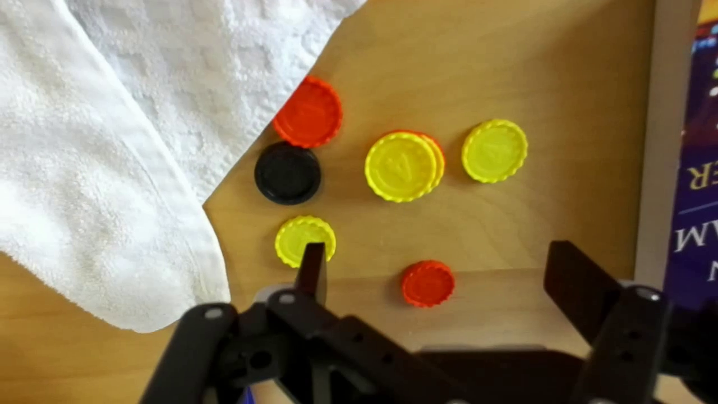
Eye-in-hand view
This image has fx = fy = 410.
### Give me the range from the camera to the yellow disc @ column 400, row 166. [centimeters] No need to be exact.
It's roughly 18 centimeters from the lens.

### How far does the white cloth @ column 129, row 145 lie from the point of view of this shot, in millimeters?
Estimated at 176 millimeters.

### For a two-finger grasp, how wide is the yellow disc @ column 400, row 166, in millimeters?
Something like 32 millimeters.

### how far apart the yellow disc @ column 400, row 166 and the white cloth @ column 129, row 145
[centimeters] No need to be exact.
Approximately 12 centimeters.

